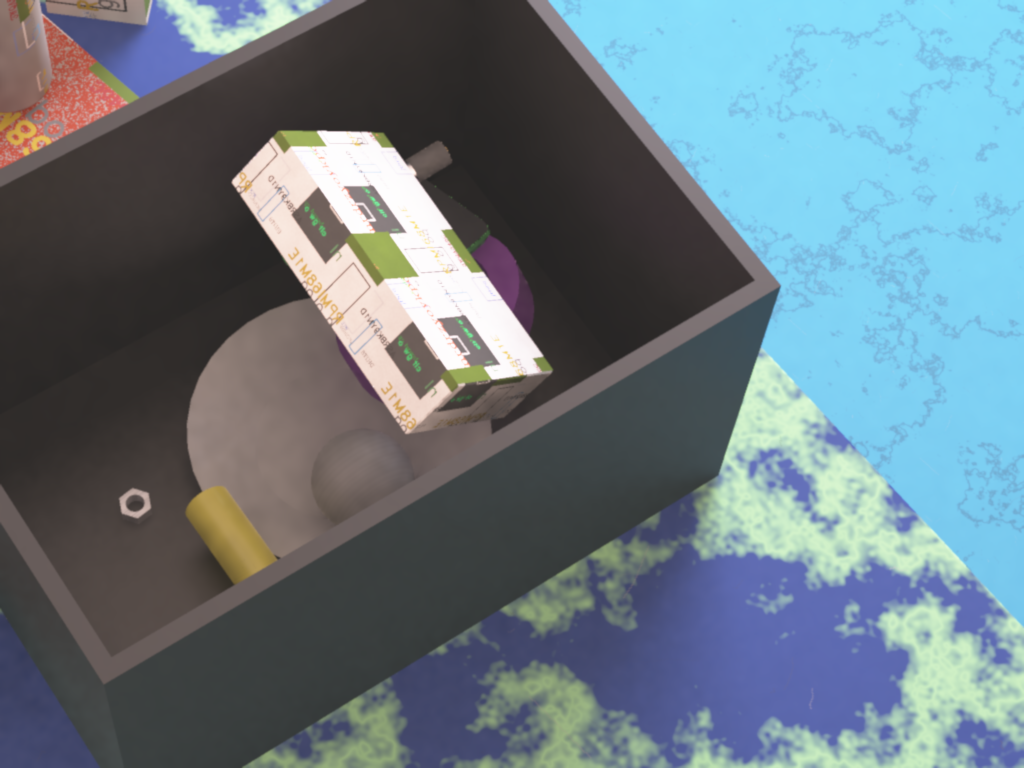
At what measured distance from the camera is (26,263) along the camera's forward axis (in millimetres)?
1257

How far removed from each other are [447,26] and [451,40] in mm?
16

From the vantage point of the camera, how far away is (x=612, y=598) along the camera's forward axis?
1345 millimetres

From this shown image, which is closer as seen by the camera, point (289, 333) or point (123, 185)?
point (123, 185)

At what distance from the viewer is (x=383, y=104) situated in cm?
134.9

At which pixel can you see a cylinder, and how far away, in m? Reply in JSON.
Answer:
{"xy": [228, 534], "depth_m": 1.290}

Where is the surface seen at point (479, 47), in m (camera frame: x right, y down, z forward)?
(-0.018, -0.187, 1.347)

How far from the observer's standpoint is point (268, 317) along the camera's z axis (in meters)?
1.383

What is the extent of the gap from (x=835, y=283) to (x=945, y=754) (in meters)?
0.983

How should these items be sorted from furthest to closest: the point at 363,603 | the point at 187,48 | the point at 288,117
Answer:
the point at 187,48 > the point at 288,117 > the point at 363,603

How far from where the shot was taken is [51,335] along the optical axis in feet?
4.372

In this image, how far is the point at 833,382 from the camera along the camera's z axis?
2.203 m

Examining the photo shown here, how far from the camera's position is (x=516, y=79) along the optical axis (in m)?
1.324

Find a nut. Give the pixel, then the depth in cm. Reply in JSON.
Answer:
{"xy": [135, 497], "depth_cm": 134.6}

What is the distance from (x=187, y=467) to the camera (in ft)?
4.467

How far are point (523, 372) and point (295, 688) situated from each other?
20.0cm

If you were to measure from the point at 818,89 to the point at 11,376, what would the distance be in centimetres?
119.4

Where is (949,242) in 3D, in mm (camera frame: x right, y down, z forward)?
(412, -133, 2279)
